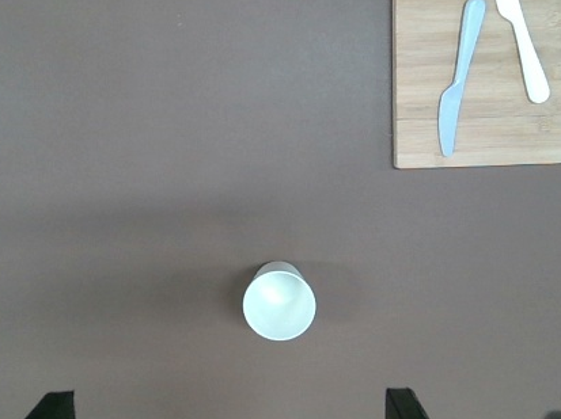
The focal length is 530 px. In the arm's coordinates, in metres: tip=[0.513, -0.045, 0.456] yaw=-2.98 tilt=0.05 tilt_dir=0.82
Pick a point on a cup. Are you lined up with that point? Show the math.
Cup: at (279, 296)
Where the gripper would land: (266, 201)
Gap right in the picture ≈ 0.013 m
Gap up in the picture ≈ -0.097 m
Picture right, in the arm's axes = (cos(yaw), sin(yaw)) = (cos(-2.98), sin(-2.98)) = (-0.987, -0.161)
Picture up, in the arm's axes = (-sin(yaw), cos(yaw)) = (0.161, -0.987)
Move = gap right × picture right + gap up × picture up = 0.013 × (-0.987, -0.161) + (-0.097) × (0.161, -0.987) = (-0.028, 0.094) m
Goal = tip + move = (0.513, -0.045) + (-0.028, 0.094) = (0.485, 0.049) m
Distance to move = √((-0.028)² + 0.094²) = 0.098 m
Lined up (within 0.02 m)? 0.098 ≥ 0.02, so no
